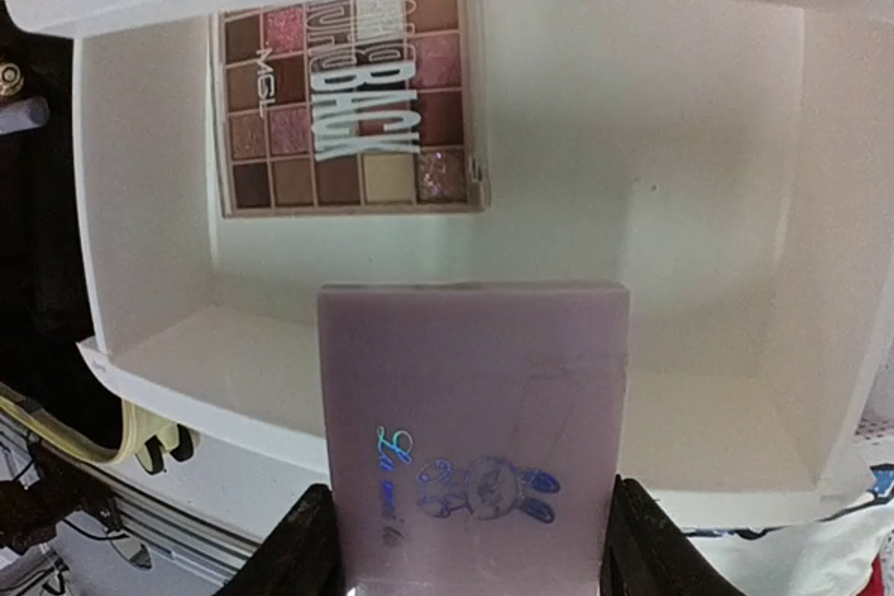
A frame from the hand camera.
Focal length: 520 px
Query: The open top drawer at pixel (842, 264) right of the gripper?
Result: yes
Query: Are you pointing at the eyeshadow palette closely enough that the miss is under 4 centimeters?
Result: no
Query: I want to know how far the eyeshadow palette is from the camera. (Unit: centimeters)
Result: about 17.0 centimeters
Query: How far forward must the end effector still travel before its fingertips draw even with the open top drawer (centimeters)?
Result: about 4.0 centimeters
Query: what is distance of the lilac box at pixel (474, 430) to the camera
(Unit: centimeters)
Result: about 8.1 centimeters
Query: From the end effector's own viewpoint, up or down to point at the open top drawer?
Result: up
